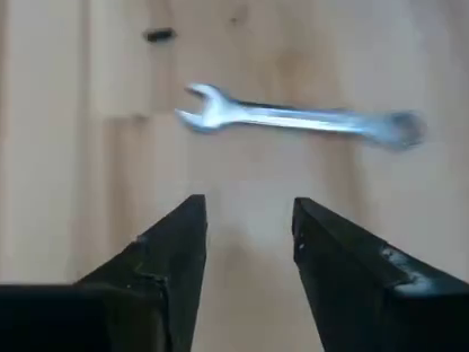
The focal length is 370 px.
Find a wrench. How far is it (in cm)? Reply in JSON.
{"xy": [301, 117], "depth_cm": 18.7}
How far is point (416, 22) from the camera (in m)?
0.20
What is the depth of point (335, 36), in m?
0.20
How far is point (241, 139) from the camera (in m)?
0.18
